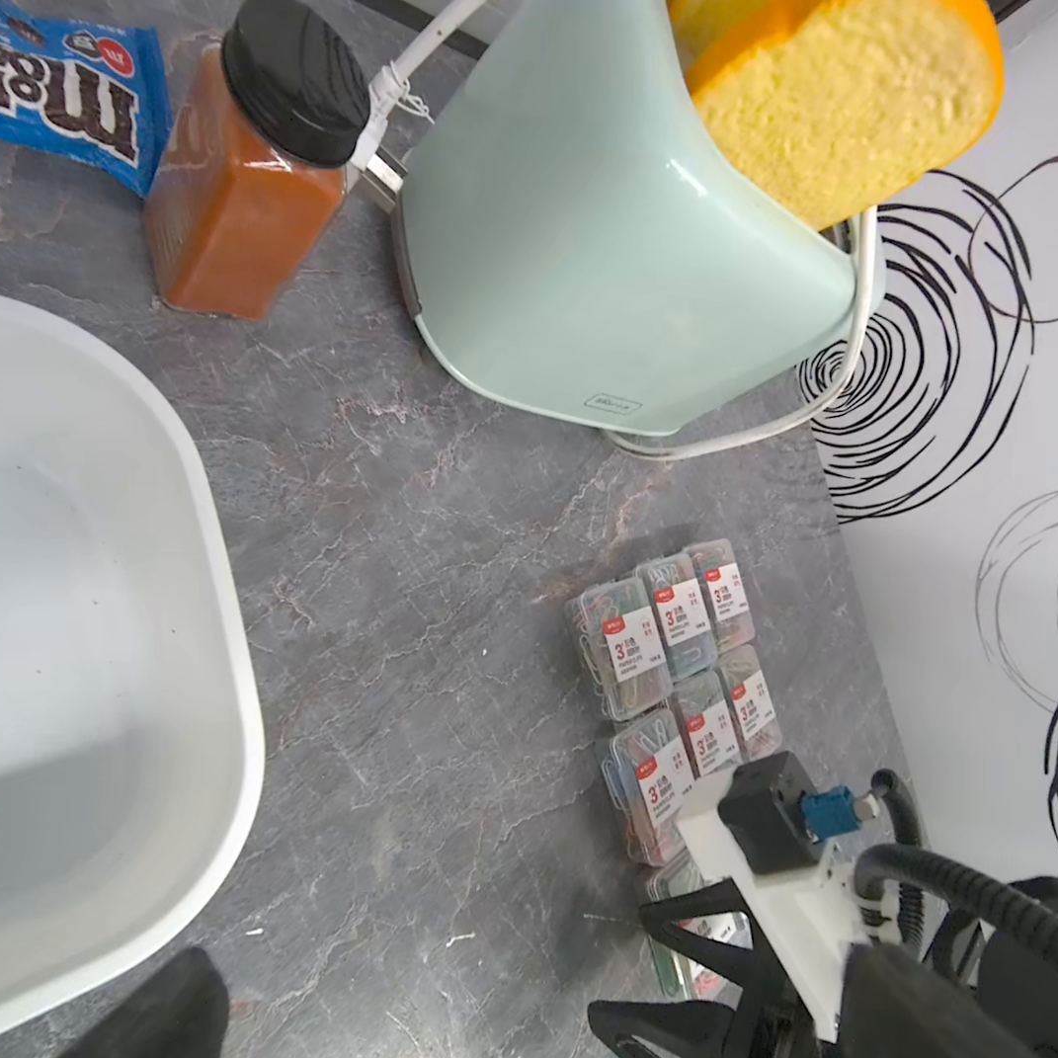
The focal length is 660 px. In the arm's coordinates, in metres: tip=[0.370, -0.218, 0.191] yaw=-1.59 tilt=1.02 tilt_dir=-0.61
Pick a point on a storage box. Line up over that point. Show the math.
Storage box: pixel (239, 668)
Where the gripper would land: (175, 894)
Offset right in the picture ≈ -0.009 m (as if seen from straight overhead; perspective puts the point's pixel right of the landing spot)
Offset up in the picture ≈ 0.061 m
Picture right, in the arm's axes = (cos(yaw), sin(yaw)) = (cos(-1.59), sin(-1.59)) = (-0.019, -1.000)
Picture up, in the arm's axes = (-sin(yaw), cos(yaw)) = (1.000, -0.019)
Move = offset right * picture right + offset up * picture up = -0.009 * (-0.019, -1.000) + 0.061 * (1.000, -0.019) = (0.061, 0.008) m
Goal = tip + move = (0.370, -0.218) + (0.061, 0.008) = (0.431, -0.210) m
Distance to move = sqrt(0.061^2 + 0.008^2) = 0.062 m
Lined up before moving (within 0.02 m)? 0.062 >= 0.02, so no
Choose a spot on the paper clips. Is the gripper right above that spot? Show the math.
Paper clips: pixel (682, 615)
Where the gripper would land: (175, 894)
Offset right in the picture ≈ 0.258 m
Offset up in the picture ≈ 0.137 m
Picture right, in the arm's axes = (cos(yaw), sin(yaw)) = (cos(-1.59), sin(-1.59)) = (-0.019, -1.000)
Picture up, in the arm's axes = (-sin(yaw), cos(yaw)) = (1.000, -0.019)
Move = offset right * picture right + offset up * picture up = 0.258 * (-0.019, -1.000) + 0.137 * (1.000, -0.019) = (0.132, -0.261) m
Goal = tip + move = (0.370, -0.218) + (0.132, -0.261) = (0.502, -0.479) m
Distance to move = sqrt(0.132^2 + (-0.261)^2) = 0.292 m
Lined up (within 0.02 m)? 0.292 >= 0.02, so no
